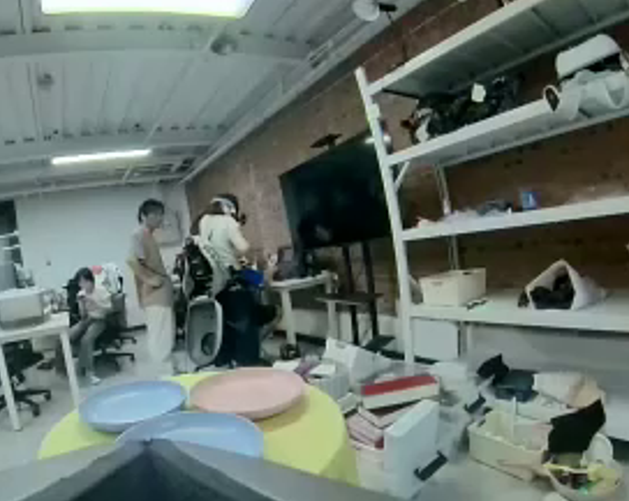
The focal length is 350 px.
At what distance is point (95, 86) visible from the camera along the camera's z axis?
105.29 inches

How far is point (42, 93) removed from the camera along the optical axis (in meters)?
2.38

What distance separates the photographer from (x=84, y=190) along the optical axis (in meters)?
4.41

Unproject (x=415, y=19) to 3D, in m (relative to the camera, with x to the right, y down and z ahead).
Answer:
(0.817, -1.584, 2.416)

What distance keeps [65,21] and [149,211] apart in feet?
5.30

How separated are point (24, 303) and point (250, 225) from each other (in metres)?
3.00

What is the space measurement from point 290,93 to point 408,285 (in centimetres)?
218.7

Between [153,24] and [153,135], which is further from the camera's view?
[153,135]

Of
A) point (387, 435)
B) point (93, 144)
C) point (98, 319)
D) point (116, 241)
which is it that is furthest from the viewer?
point (116, 241)

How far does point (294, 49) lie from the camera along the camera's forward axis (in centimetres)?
308.1

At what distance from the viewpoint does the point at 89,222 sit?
4.39 m

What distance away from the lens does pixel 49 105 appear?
260.3 cm

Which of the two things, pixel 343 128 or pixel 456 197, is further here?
pixel 343 128

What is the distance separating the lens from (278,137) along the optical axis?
3818mm

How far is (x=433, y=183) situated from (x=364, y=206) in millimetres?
507

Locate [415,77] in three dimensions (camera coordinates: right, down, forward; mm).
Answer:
(589, -914, 1935)

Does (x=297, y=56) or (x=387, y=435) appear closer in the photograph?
(x=387, y=435)

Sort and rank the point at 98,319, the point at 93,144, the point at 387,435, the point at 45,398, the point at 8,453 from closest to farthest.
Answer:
1. the point at 387,435
2. the point at 8,453
3. the point at 45,398
4. the point at 98,319
5. the point at 93,144

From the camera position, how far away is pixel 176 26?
2.33 meters

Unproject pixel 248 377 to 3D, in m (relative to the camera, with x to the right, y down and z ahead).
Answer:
(-0.144, 0.309, 0.819)

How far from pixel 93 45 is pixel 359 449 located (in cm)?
279.2

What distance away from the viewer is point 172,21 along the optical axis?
2.25 m

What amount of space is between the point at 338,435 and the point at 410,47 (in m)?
2.68
